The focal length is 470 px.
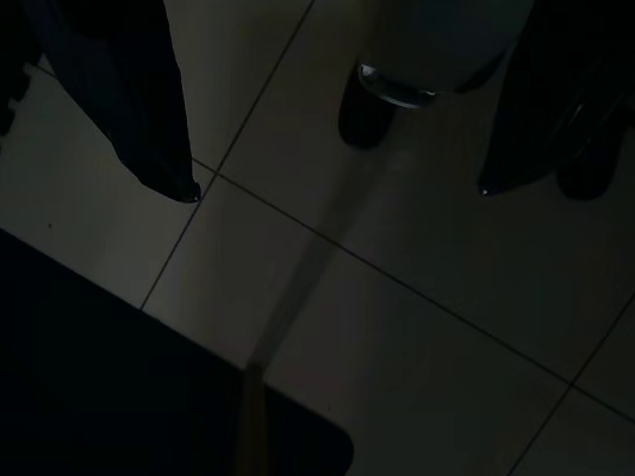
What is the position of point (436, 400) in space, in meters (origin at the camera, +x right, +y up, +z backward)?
(0.174, -0.237, -0.689)

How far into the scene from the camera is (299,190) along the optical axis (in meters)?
0.66

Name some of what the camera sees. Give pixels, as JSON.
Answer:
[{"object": "black mat", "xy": [63, 409]}]

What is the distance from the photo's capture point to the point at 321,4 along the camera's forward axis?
0.64 metres

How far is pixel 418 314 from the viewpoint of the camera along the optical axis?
0.68m

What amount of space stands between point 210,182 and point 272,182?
0.288ft

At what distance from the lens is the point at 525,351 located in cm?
67.7

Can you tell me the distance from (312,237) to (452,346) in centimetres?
25.4

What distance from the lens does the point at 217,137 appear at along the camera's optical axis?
659mm

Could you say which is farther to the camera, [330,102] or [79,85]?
[330,102]

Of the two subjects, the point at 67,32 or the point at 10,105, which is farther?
the point at 10,105

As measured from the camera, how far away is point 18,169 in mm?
666

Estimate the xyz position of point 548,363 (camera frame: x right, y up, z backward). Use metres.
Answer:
(0.329, -0.179, -0.677)

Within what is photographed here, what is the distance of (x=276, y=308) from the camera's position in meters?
0.68

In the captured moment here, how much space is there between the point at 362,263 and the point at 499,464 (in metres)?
0.36

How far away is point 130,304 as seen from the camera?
0.68 meters

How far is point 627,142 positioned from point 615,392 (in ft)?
1.15
